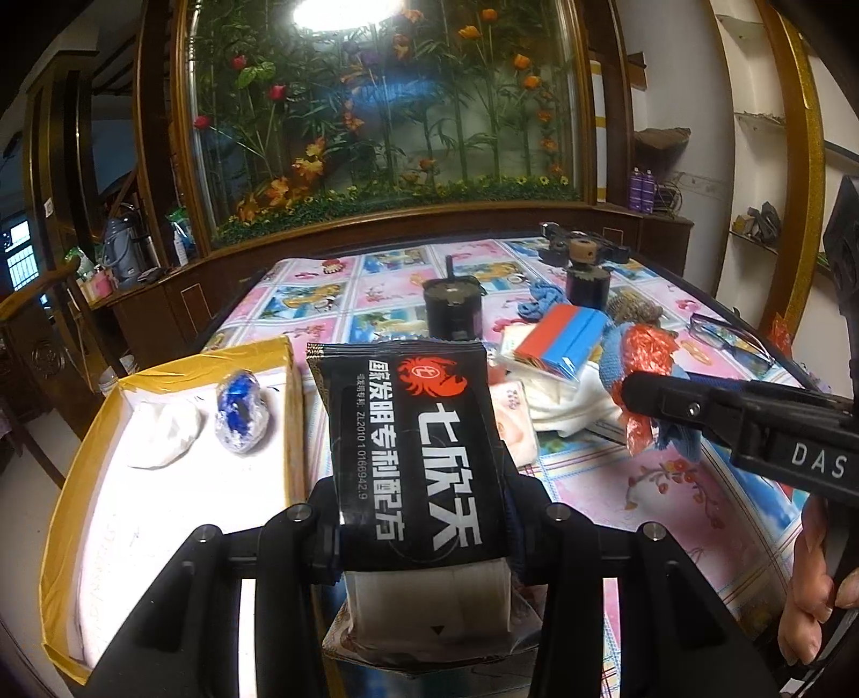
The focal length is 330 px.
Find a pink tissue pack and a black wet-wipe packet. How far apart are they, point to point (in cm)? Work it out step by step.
Pink tissue pack: pixel (513, 424), depth ~ 19.9 cm
Black wet-wipe packet: pixel (408, 451), depth ~ 9.2 cm
Offset across the image ~ 6.0 cm
Depth offset = 19.9 - 9.2 = 10.7 cm
Total distance = sqrt(offset across the image**2 + depth offset**2) = sqrt(6.0**2 + 10.7**2) = 12.3 cm
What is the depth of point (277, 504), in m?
0.195
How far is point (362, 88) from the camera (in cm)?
98.3
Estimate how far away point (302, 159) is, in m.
1.102
